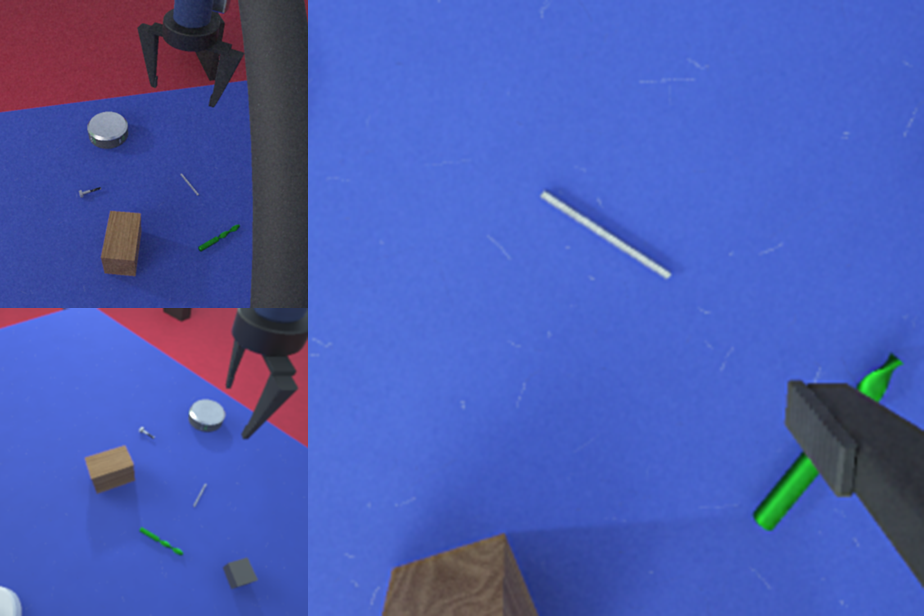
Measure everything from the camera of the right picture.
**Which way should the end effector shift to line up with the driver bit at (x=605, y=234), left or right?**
right

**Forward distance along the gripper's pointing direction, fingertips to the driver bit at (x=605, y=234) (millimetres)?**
186mm

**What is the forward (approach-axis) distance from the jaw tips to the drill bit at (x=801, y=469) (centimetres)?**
17.8cm

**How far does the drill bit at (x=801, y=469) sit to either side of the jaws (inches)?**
4.8in to the right

